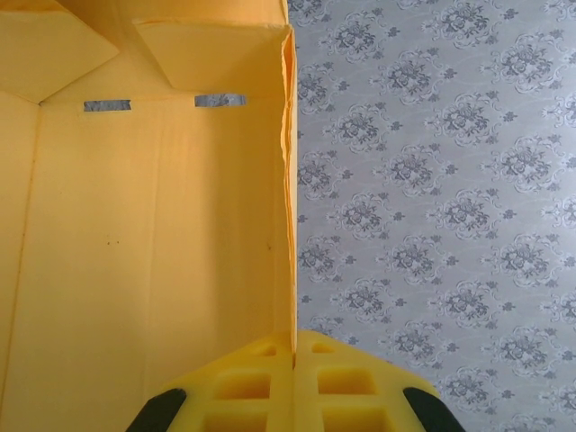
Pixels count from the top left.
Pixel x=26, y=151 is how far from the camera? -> approx. 14 cm
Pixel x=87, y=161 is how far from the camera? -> approx. 14 cm
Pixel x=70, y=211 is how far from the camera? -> approx. 14 cm
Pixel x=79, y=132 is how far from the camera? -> approx. 14 cm
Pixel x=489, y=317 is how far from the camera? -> approx. 45 cm
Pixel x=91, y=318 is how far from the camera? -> approx. 14 cm
